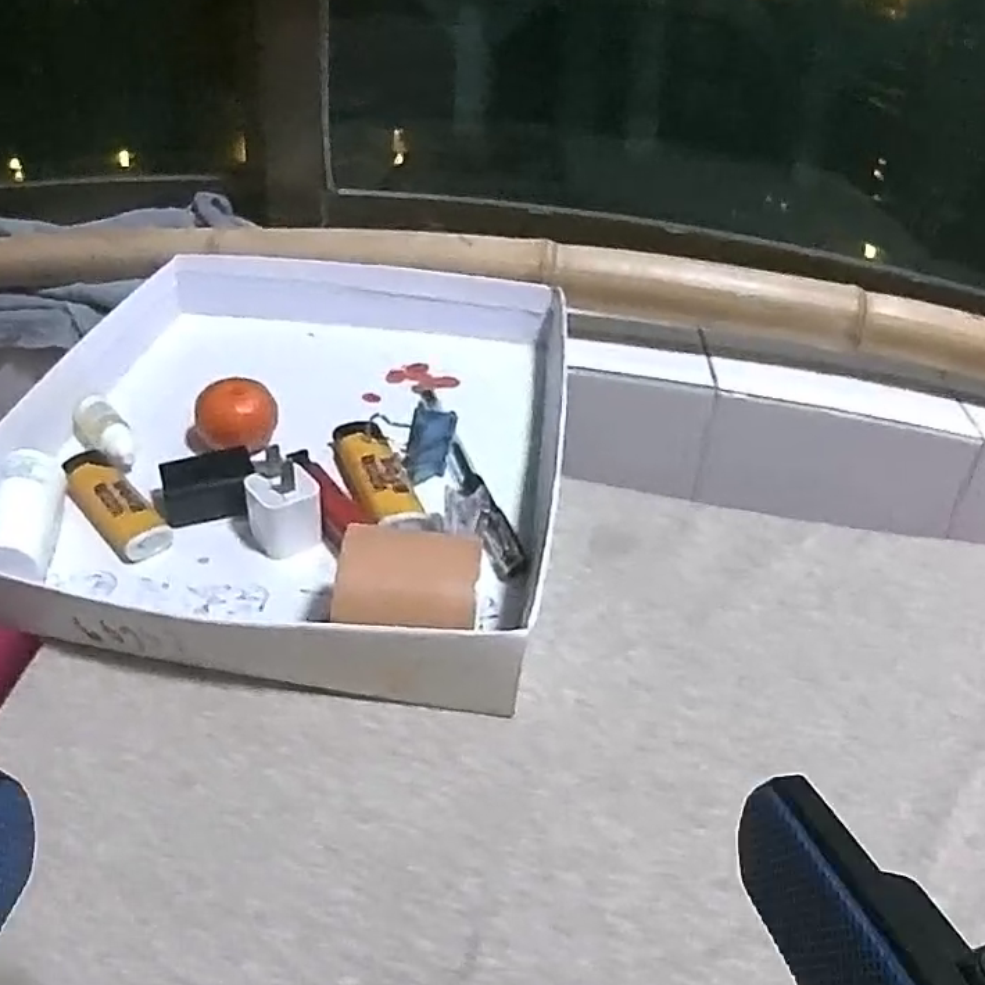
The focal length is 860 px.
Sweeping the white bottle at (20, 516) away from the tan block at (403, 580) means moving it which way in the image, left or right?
left

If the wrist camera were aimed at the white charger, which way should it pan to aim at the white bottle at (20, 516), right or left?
left

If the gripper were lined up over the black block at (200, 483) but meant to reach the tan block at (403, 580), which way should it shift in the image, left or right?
right

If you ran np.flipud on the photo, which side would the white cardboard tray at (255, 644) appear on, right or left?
left

